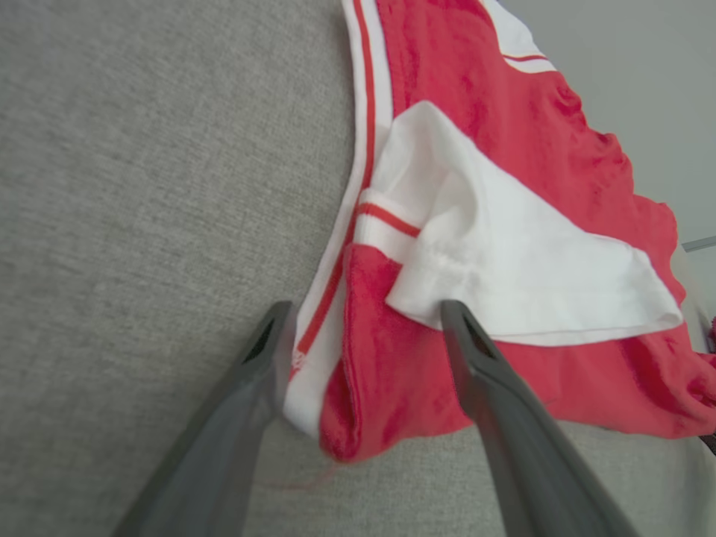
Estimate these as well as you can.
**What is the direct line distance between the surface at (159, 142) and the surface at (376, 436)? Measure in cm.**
It comes to 10 cm.

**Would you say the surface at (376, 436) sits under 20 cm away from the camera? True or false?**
True

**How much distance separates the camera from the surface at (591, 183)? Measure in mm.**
I'd estimate 256 mm.

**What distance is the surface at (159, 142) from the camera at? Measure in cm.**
Depth: 10 cm.

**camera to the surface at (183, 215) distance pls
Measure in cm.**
I'd say 10 cm.

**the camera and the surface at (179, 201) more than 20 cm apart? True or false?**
False

